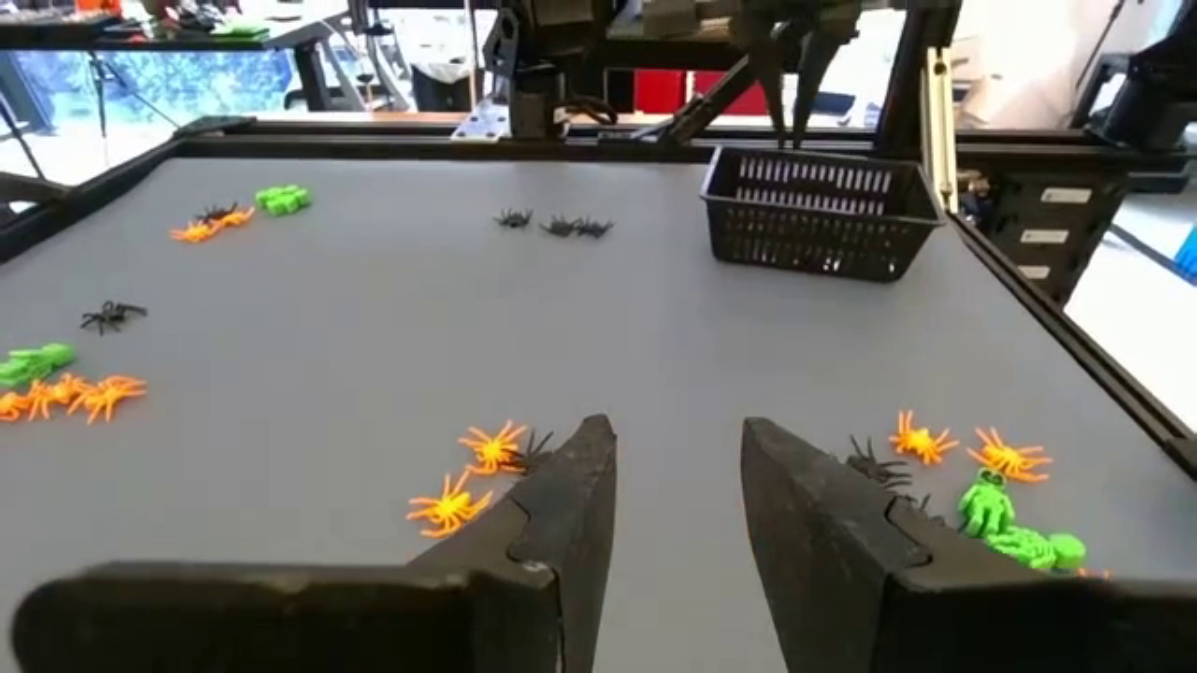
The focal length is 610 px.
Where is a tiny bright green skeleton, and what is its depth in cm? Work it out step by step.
Location: (281, 199)
Endpoints: (257, 200), (309, 200)
Size in the image = 309 - 257 = 52 px
Real size ≈ 4.3 cm
Depth = focal length × real size / size in the image = 610 × 4.3 / 52 = 50.4 cm
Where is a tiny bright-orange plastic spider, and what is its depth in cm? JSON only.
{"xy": [911, 440], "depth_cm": 29.1}
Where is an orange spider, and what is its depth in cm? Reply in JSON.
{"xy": [446, 513], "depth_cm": 25.8}
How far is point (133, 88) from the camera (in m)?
2.88
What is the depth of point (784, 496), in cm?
8.0
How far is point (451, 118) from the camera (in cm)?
70.0
